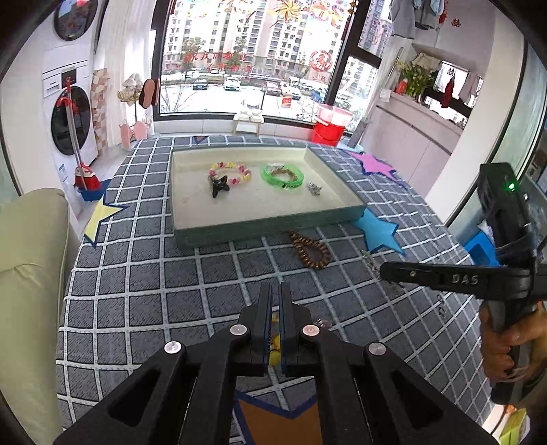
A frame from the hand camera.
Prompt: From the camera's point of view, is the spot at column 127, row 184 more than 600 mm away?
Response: nope

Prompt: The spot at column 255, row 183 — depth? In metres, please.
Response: That's 0.348 m.

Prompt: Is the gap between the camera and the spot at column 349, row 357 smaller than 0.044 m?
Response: nope

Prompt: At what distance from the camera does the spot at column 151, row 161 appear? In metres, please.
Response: It's roughly 0.348 m from the lens.

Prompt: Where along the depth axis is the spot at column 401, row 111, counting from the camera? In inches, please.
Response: It's about 58.4 in away.

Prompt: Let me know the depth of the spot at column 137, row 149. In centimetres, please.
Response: 36.9 cm.

